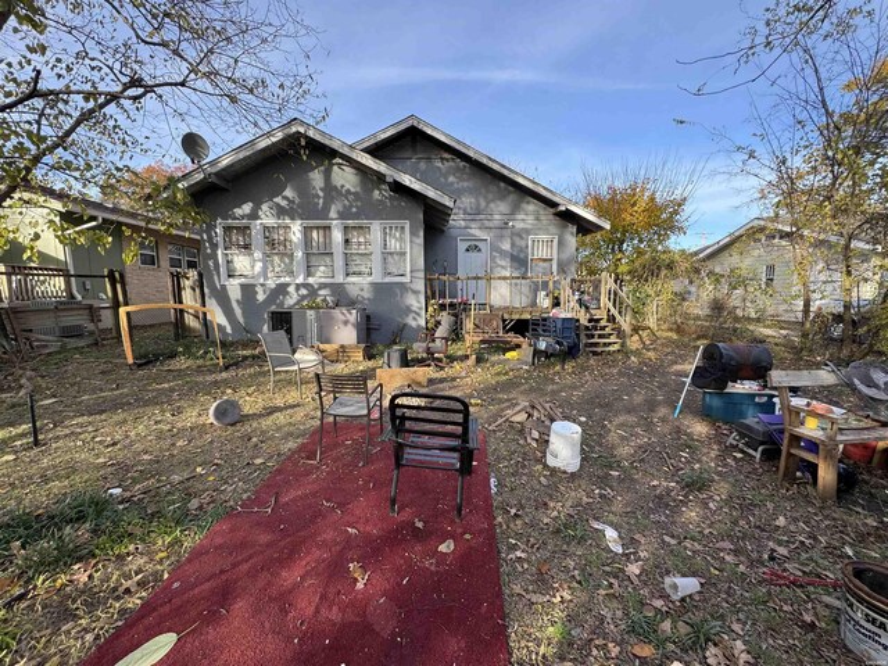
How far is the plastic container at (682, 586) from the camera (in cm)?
237.0
